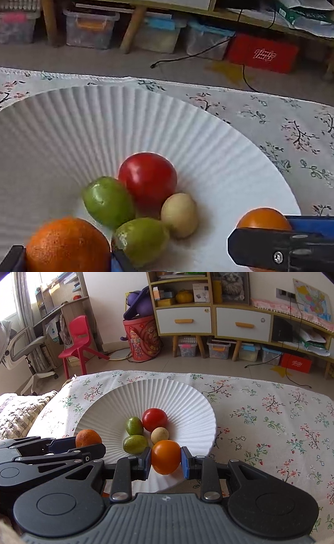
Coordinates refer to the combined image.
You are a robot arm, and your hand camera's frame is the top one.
The spot at pixel (254,16) is farther from the camera than the spot at pixel (189,230) by thirty-eight inches.
The red tomato at pixel (148,177) lies at roughly nine inches from the camera.
The distance from the spot at pixel (244,199) to the white ribbed plate at pixel (79,126) is five inches.
From the camera's viewpoint, the closer of the spot at pixel (168,73) and the white ribbed plate at pixel (79,126) is the white ribbed plate at pixel (79,126).
Between the spot at pixel (244,199) and the spot at pixel (91,3), the one closer to the camera is the spot at pixel (244,199).
Seen from the camera, the spot at pixel (37,34) lies at a depth of forty-three inches.
